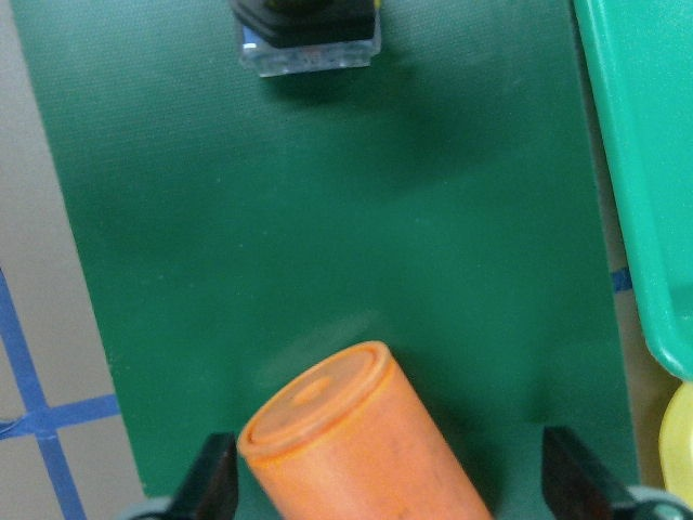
up-down alignment to the green tray at pixel (x=639, y=40), tool frame:
up 6 in
side shift to align with the green tray at pixel (x=639, y=40):
right 4 in
the orange cylinder left or right of hand:
left
the orange cylinder depth (from camera):
5 in
